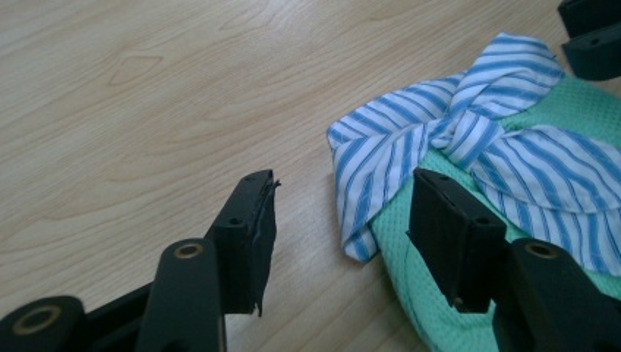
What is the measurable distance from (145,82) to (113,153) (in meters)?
0.04

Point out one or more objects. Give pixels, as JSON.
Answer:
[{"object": "striped band", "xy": [469, 132]}, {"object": "green fabric", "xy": [435, 294]}]

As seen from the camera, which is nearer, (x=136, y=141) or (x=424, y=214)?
(x=424, y=214)

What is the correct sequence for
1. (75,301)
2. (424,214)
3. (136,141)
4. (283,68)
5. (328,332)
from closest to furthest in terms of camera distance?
(75,301) → (424,214) → (328,332) → (136,141) → (283,68)

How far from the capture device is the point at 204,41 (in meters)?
0.18

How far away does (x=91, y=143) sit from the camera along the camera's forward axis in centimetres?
15.5

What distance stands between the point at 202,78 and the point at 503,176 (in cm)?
15.7

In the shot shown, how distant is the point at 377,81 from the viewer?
0.18 meters

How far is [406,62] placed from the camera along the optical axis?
7.20 inches

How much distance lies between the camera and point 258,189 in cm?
8.9

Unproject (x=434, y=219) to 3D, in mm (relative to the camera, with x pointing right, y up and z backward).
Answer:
(32, -11, -83)

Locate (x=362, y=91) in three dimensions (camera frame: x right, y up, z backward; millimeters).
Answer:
(28, 46, -174)

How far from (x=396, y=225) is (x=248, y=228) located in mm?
56

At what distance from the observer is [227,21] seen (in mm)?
190

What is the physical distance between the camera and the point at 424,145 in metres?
0.12

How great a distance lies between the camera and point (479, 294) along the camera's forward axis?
0.07 m

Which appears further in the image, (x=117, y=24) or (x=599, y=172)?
(x=117, y=24)

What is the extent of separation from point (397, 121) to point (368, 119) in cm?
1.4
